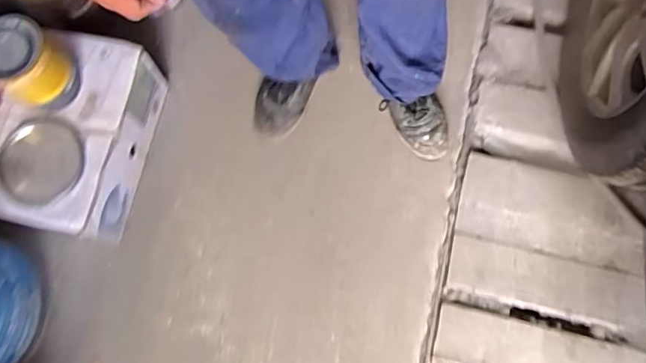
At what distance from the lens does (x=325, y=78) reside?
1104 millimetres

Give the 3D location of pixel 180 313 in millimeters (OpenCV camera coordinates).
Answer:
(-270, 246, 1016)

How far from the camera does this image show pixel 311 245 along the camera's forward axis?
1043 millimetres

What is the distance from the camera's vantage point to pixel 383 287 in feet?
3.340

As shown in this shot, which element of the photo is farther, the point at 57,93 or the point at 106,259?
the point at 106,259

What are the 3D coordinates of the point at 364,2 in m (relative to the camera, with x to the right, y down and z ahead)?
(0.060, -0.263, 0.770)

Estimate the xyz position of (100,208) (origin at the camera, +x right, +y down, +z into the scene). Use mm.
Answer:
(-390, 45, 923)

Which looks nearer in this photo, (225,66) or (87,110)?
(87,110)

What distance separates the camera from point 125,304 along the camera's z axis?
3.332ft

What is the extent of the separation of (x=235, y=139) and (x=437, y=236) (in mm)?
447

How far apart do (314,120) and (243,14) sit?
372 mm

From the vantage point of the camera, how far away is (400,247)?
103.4 centimetres

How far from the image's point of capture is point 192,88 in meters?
1.105

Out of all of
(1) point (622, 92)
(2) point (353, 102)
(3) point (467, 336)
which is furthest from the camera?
(2) point (353, 102)

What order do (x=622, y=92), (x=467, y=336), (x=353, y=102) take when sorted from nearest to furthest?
(x=622, y=92) → (x=467, y=336) → (x=353, y=102)

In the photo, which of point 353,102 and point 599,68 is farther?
point 353,102

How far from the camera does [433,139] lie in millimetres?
1026

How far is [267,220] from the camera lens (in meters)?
1.064

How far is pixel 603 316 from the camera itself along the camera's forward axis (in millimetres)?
1010

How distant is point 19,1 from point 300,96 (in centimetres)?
59.2

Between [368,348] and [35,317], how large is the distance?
1.984ft

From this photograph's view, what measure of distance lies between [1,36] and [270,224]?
0.566 metres

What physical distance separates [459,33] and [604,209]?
1.475 ft
